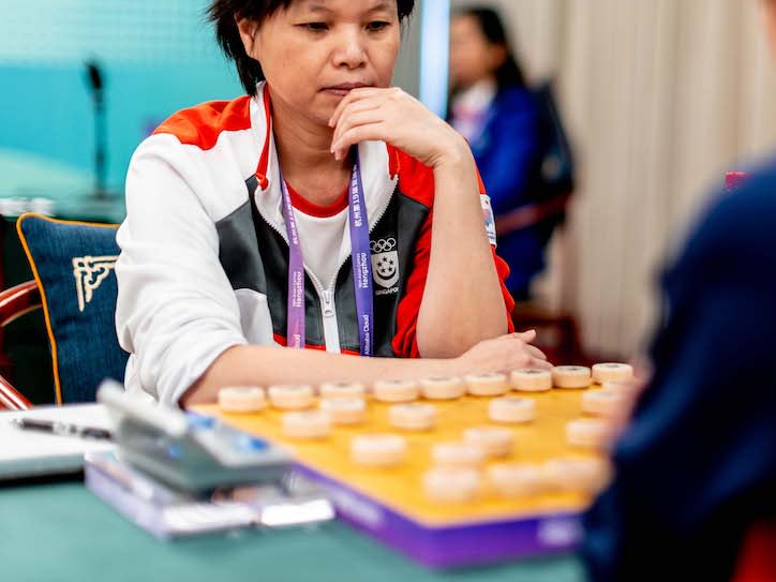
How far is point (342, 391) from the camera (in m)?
1.13
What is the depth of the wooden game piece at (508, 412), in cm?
108.9
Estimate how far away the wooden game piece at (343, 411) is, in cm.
105.2
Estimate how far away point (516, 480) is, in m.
0.88
